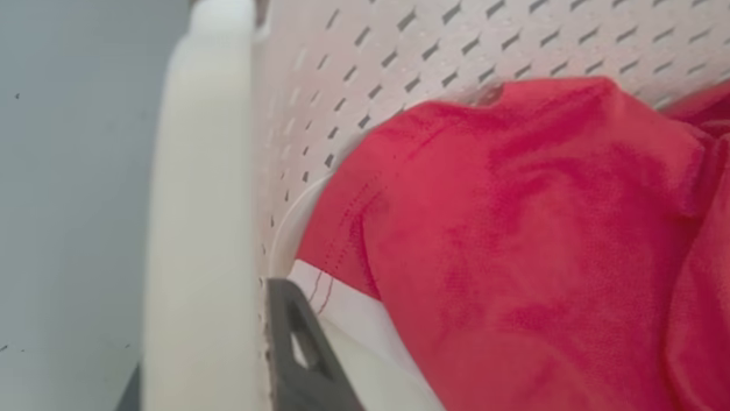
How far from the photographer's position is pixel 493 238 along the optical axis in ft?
0.621

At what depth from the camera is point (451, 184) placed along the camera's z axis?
18.8 centimetres

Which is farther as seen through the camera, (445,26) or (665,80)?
(665,80)

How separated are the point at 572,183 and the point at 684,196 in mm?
32

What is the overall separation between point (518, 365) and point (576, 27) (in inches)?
3.82

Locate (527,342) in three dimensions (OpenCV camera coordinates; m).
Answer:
(0.046, 0.040, 0.178)

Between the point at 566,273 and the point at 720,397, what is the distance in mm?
52

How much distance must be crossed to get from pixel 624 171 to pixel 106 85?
0.601 ft

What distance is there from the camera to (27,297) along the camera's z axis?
0.608 feet

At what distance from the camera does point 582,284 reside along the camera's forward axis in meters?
0.190

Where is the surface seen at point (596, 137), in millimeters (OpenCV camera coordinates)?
(71, -21, 194)

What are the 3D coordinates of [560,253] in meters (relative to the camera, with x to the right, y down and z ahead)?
(0.059, 0.015, 0.192)

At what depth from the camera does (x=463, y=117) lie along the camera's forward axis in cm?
18.7

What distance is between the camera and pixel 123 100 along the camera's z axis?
205 millimetres

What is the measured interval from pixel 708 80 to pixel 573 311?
0.277ft

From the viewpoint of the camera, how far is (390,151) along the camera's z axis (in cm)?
18.0

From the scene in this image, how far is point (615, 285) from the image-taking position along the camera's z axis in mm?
192

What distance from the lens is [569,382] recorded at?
17.6 cm

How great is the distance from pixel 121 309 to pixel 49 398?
0.040 m
